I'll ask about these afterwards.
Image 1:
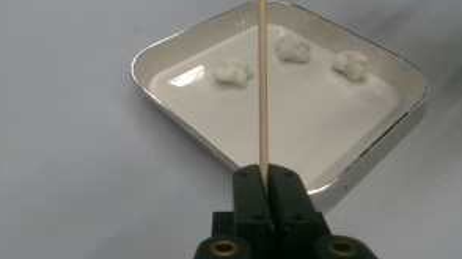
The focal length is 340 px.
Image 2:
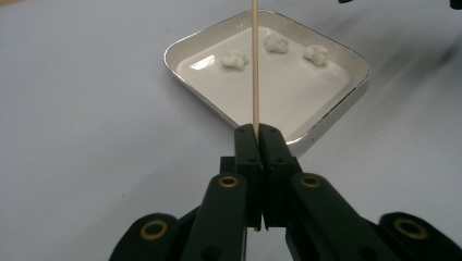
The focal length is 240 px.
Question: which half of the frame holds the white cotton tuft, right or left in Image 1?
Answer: right

